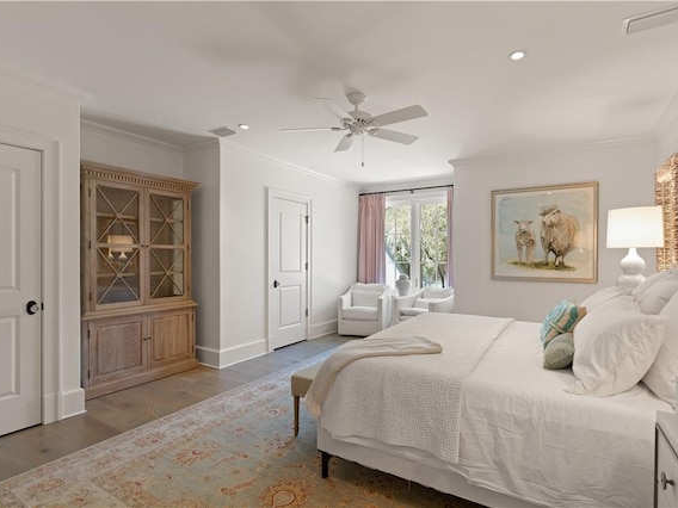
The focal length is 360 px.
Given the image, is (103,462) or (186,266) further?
(186,266)

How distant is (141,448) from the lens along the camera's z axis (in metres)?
2.55

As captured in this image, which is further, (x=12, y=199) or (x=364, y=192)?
(x=364, y=192)

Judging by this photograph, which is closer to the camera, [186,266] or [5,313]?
[5,313]

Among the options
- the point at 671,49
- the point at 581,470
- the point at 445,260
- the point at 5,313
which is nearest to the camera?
the point at 581,470

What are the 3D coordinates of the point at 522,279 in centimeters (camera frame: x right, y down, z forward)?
(236, 33, 457)

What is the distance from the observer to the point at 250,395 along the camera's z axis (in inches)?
137

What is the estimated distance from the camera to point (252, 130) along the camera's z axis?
3.89 m

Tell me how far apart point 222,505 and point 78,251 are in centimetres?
238

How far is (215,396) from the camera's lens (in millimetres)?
3454

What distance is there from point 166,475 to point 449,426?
1739 millimetres

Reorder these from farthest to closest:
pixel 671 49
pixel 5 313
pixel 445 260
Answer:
pixel 445 260 > pixel 5 313 > pixel 671 49

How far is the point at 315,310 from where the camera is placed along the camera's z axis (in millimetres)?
5901

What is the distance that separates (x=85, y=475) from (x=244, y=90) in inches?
111

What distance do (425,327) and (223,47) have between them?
2.45 metres

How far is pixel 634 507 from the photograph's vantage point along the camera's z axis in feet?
4.37

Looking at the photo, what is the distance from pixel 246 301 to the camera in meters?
4.69

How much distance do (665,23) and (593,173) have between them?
8.37ft

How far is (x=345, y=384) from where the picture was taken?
79.9 inches

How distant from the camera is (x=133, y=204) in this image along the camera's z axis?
3.90m

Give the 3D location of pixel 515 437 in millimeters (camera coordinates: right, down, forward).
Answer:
(771, 800, 1557)

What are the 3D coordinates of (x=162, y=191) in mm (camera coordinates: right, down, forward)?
(-1932, -690, 4106)

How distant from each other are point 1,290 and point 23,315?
0.77ft
